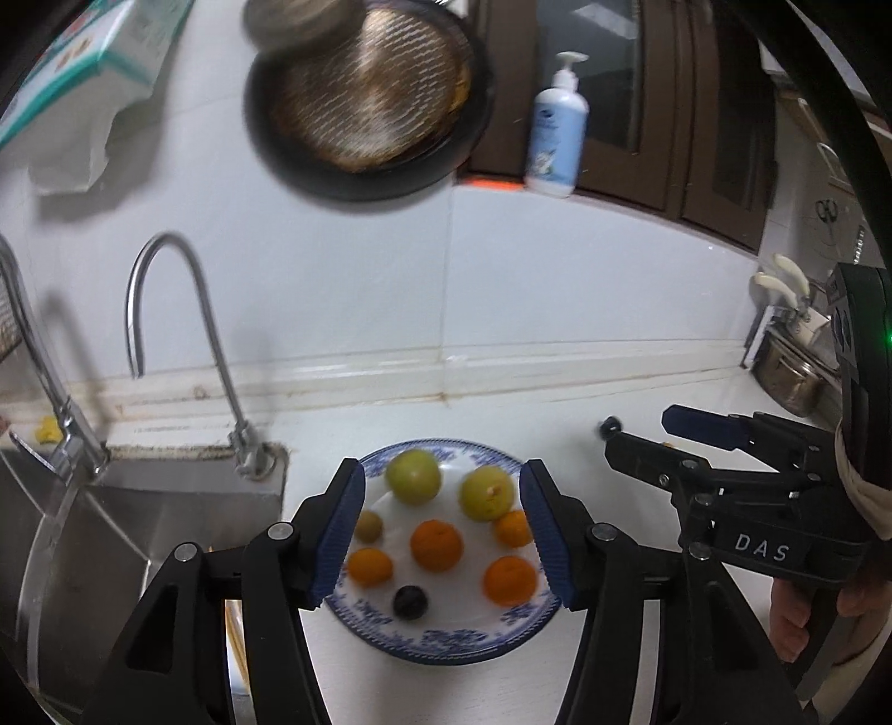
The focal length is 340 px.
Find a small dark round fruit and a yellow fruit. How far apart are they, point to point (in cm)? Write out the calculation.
Small dark round fruit: pixel (410, 600), depth ≈ 20.0 cm
Yellow fruit: pixel (488, 489), depth ≈ 26.0 cm
Gap in the image plane ≈ 8.7 cm
Depth gap = 26.0 - 20.0 = 6.0 cm
Total distance = √(gap in the image plane² + depth gap²) = √(8.7² + 6.0²) = 10.6 cm
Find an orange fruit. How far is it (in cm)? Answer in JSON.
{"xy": [435, 545], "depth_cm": 22.8}
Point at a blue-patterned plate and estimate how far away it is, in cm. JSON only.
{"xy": [463, 628], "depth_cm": 19.5}
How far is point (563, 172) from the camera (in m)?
0.312
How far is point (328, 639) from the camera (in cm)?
18.3
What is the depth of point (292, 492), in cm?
29.1
